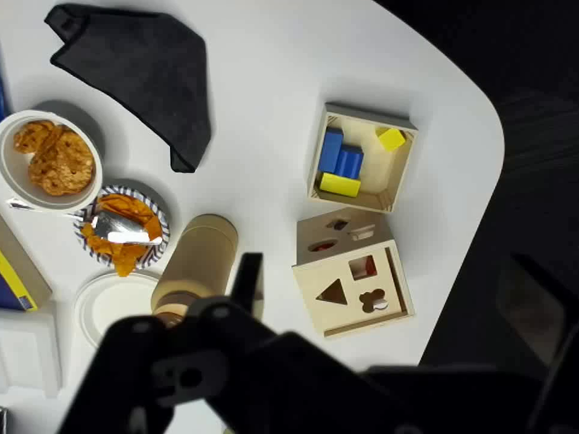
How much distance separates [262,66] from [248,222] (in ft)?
0.822

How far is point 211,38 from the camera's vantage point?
0.619 m

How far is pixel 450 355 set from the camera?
1839 mm

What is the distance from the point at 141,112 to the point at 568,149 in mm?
1396

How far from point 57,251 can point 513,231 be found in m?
1.458

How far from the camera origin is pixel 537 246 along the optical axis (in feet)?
5.274

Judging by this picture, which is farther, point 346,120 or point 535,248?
point 535,248

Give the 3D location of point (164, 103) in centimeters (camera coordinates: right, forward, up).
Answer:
(-17.8, 63.9, 16.3)

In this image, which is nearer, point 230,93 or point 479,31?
point 230,93

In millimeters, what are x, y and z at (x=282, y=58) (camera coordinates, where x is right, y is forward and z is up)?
(-10, 628, 225)

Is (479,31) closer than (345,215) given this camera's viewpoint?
No

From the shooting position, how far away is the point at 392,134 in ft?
2.101

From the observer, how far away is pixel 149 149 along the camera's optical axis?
68.8cm

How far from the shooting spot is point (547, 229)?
5.168 feet

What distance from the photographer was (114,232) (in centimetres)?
70.3

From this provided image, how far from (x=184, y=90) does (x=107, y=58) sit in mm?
106

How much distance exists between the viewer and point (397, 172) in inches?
26.22
